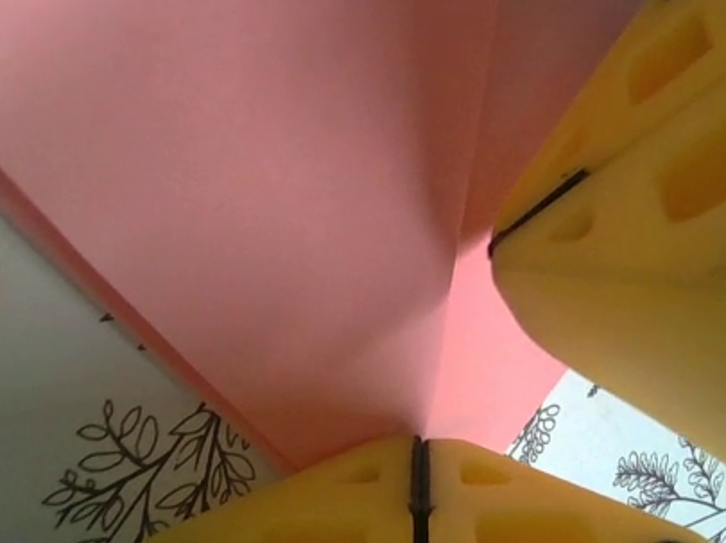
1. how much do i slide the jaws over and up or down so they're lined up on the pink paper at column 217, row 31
left: 0.8 inches, up: 2.3 inches
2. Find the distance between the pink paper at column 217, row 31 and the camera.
approximately 2.8 inches
